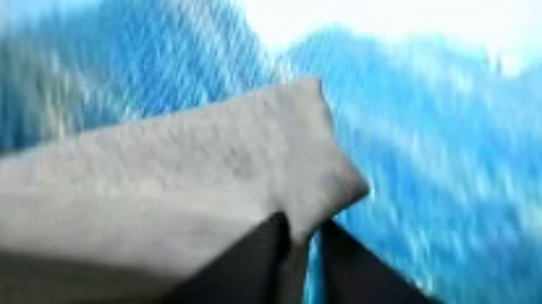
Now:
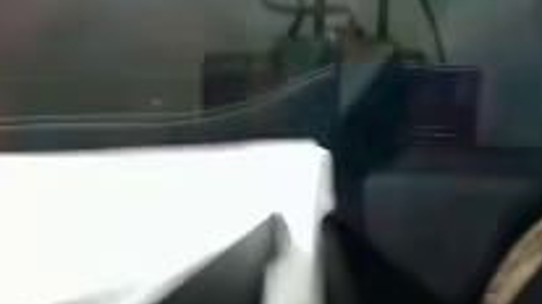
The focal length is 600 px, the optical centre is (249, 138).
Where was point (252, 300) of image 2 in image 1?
on the gripper
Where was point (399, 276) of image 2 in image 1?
on the gripper
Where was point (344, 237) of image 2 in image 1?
on the gripper
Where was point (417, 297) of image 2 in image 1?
on the gripper
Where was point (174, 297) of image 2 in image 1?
on the gripper
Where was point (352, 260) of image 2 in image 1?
on the gripper
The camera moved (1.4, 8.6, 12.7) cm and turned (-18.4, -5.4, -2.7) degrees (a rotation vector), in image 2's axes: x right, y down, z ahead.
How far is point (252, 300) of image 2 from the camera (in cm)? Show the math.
In image 1: it moves with the camera, so can't triangulate
Depth ≈ 11.9 cm
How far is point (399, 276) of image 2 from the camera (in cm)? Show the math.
In image 1: it moves with the camera, so can't triangulate
Depth ≈ 12.4 cm
